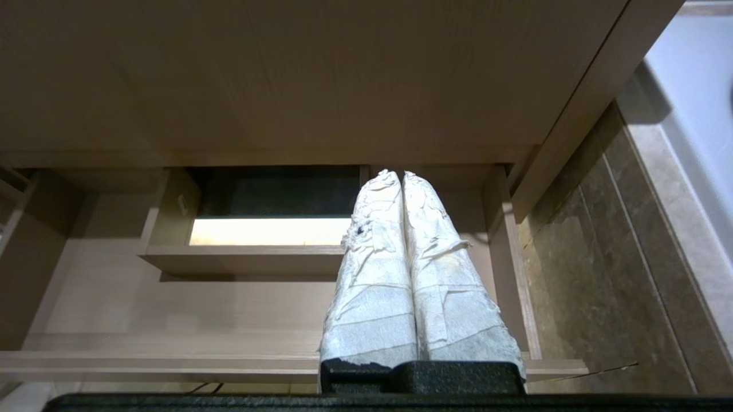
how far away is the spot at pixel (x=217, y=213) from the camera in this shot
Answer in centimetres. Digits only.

88.0

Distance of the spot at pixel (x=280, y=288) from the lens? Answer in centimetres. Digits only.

75.3

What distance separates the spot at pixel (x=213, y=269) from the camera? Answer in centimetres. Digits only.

73.8

